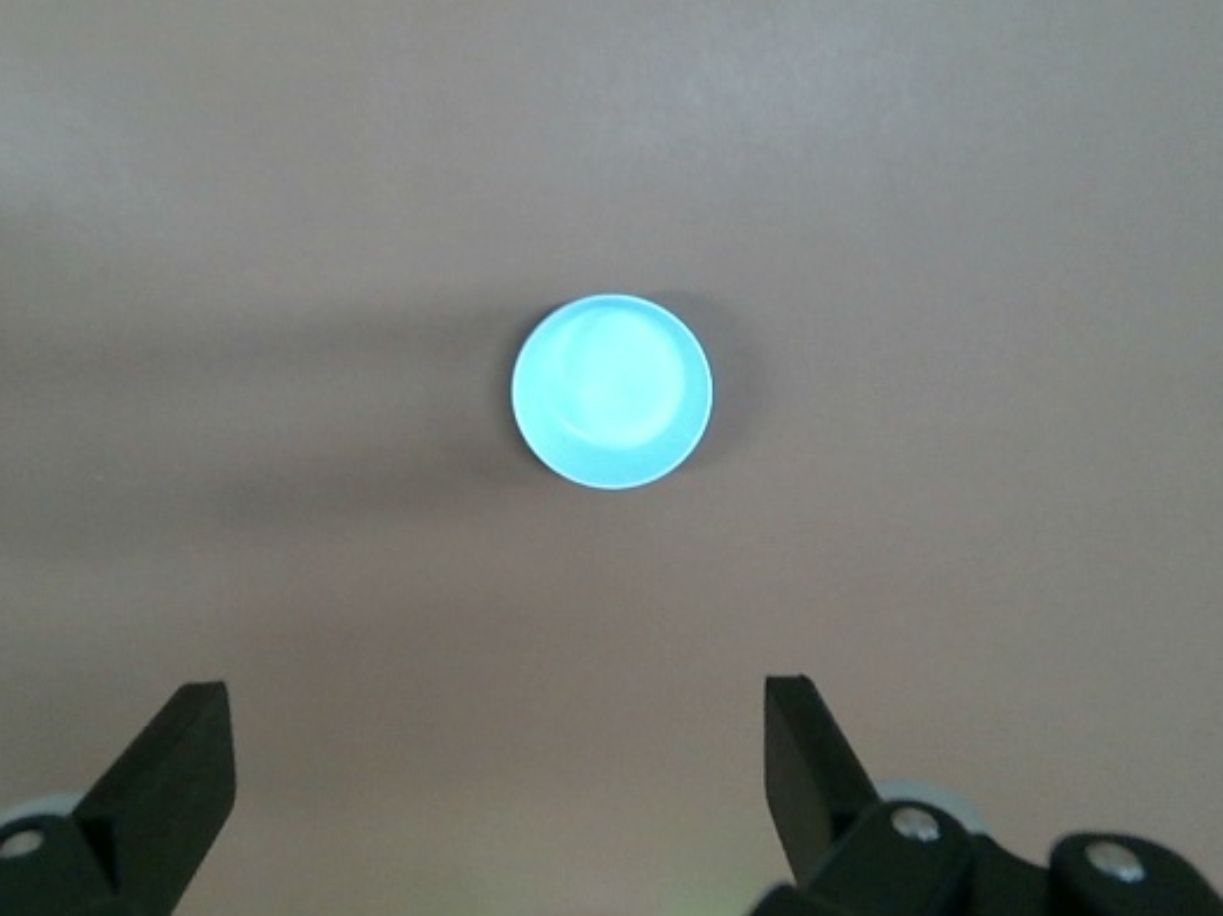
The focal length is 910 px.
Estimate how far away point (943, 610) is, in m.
0.605
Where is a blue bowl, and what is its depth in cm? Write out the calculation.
Location: (610, 394)
Endpoints: (511, 392), (713, 392)
Span in the image = 713 - 511 = 202 px
Real span ~ 12.5 cm
Distance from the camera = focal length * real span / span in the image = 910 * 12.5 / 202 = 56.3 cm
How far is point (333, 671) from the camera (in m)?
0.644
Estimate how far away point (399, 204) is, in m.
0.575
